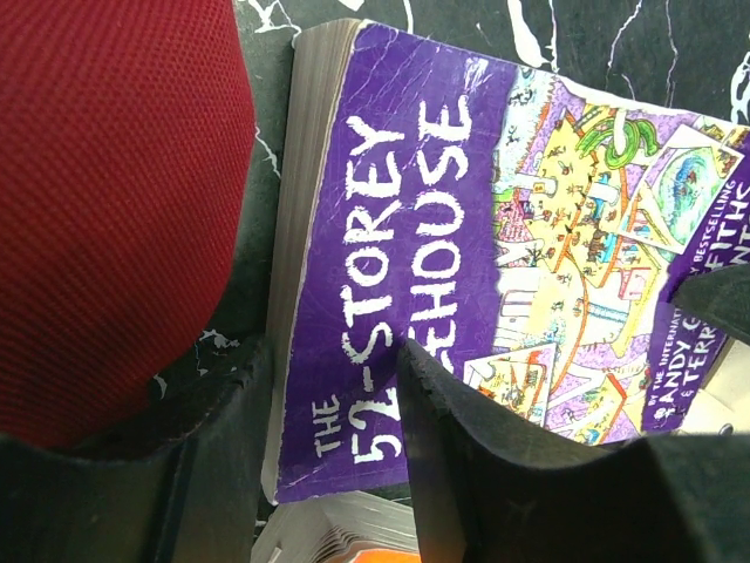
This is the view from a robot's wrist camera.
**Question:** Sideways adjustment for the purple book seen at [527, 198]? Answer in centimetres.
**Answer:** 5.7 cm to the right.

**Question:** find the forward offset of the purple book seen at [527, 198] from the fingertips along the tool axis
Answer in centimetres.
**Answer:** ~3.3 cm.

